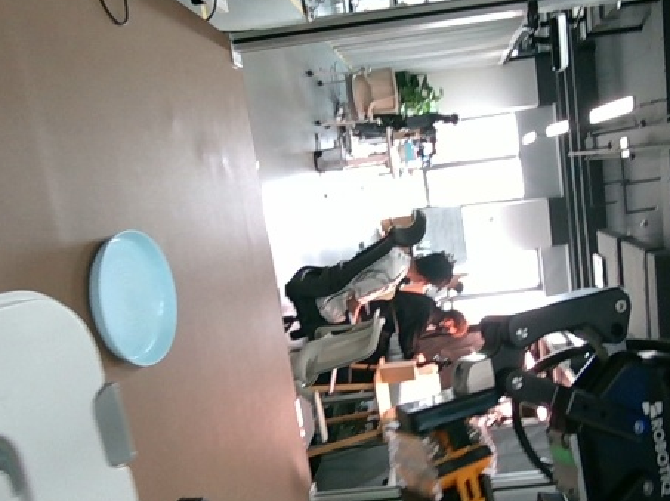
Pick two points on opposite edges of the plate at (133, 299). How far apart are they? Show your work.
Physical size ≈ 18.2 cm
Edges: (133, 231), (133, 362)
Size in pixels = 362 - 231 = 131 px
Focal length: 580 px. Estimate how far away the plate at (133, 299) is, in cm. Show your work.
Distance = focal length * physical size / size in pixels = 580 * 18.2 / 131 = 80.6 cm
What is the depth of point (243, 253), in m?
1.266
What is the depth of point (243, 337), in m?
1.205
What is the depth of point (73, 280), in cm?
67.1
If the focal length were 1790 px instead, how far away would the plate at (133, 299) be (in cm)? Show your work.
Distance = focal length * physical size / size in pixels = 1790 * 18.2 / 131 = 248.7 cm
